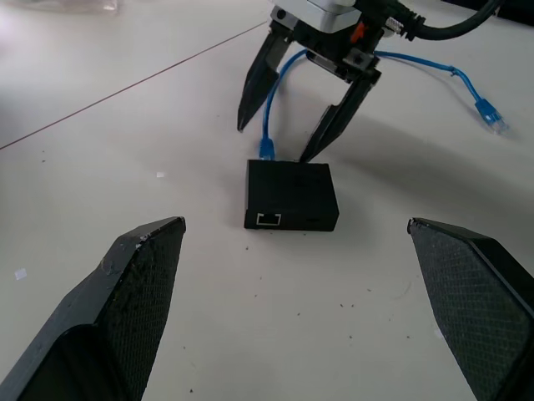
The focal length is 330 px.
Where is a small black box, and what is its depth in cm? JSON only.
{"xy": [289, 195], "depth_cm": 20.0}
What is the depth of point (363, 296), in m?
0.17
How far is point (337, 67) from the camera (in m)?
0.21
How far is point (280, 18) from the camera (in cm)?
20.7
